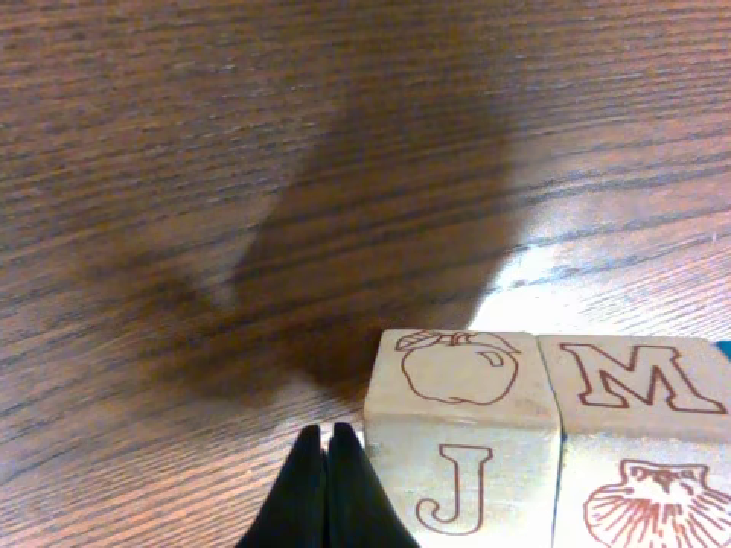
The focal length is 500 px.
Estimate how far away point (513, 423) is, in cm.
7.8
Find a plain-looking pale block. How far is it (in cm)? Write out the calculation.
Location: (462, 411)
Edge pixels: (366, 438), (559, 438)
Size in the image = 559 − 366 = 193 px
Physical size ≈ 3.0 cm
Distance from the camera = focal length × physical size / size in the image = 500 × 3.0 / 193 = 7.8 cm
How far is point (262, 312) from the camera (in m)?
0.095
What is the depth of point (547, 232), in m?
0.119
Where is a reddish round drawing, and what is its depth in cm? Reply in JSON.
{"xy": [658, 510], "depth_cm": 7.9}
